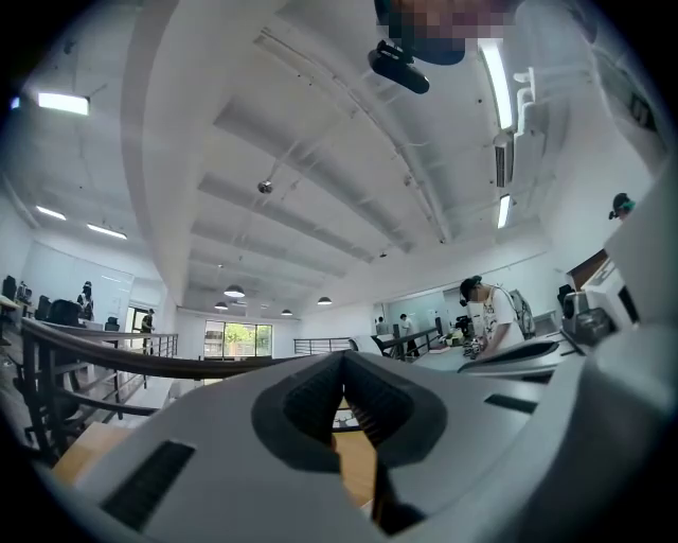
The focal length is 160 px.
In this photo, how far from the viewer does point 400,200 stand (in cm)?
317.6

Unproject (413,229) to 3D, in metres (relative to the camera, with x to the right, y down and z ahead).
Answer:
(2.126, -1.180, 4.169)

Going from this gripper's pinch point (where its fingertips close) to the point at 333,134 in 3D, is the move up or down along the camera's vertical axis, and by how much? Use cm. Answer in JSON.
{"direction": "up", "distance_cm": 202.8}

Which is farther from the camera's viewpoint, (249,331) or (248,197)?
(249,331)

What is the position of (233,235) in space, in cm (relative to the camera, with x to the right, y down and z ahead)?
(-303.1, -102.8, 408.0)

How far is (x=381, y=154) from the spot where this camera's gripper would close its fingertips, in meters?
2.896

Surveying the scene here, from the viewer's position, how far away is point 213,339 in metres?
5.694

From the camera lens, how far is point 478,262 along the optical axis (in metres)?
3.636

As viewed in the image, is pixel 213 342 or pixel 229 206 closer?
pixel 229 206

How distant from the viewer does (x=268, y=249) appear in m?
4.844

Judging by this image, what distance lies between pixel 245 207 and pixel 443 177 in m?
4.027

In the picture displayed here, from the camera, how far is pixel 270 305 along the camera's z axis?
671.1 cm

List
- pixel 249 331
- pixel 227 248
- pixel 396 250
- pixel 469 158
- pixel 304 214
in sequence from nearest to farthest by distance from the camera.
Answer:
pixel 469 158 < pixel 304 214 < pixel 227 248 < pixel 396 250 < pixel 249 331

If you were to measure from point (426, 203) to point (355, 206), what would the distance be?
1443 millimetres

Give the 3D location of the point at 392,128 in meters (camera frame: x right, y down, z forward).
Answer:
(0.710, -1.869, 1.612)

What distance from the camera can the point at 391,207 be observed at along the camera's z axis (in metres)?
3.378

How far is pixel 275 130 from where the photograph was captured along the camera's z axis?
5.795 feet

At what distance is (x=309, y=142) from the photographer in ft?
6.536

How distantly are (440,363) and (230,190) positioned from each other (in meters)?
4.369

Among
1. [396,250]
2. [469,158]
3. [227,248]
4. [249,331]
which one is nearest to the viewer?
[469,158]

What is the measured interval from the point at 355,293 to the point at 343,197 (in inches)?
153.22

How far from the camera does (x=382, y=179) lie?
2.666 m

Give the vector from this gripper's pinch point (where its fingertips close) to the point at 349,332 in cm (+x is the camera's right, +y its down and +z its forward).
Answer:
(39.8, 224.7, 564.5)

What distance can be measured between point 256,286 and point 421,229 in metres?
6.654

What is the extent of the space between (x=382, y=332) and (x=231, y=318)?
618.4 cm

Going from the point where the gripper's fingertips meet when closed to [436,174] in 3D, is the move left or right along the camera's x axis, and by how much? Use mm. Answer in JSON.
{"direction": "right", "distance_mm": 1773}
